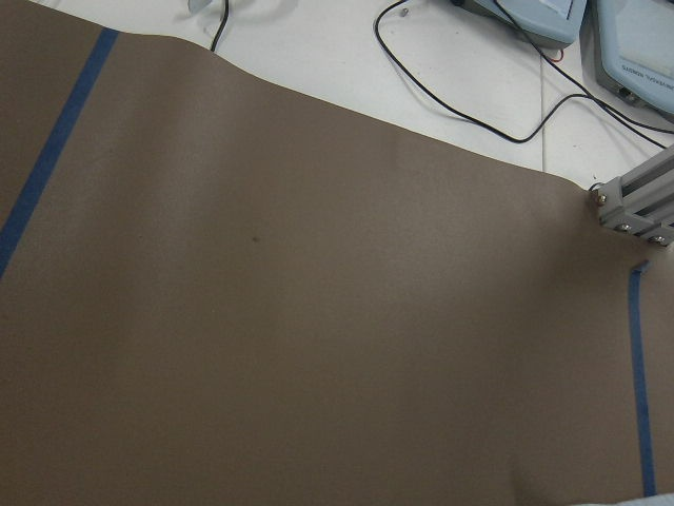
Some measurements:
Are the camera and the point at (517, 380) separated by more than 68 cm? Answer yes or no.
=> no
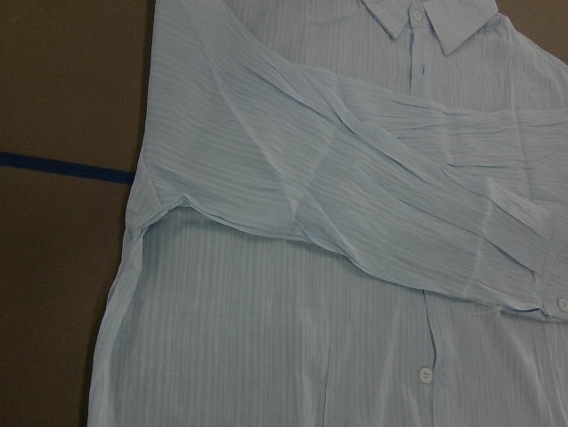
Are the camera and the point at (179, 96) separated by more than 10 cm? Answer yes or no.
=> yes
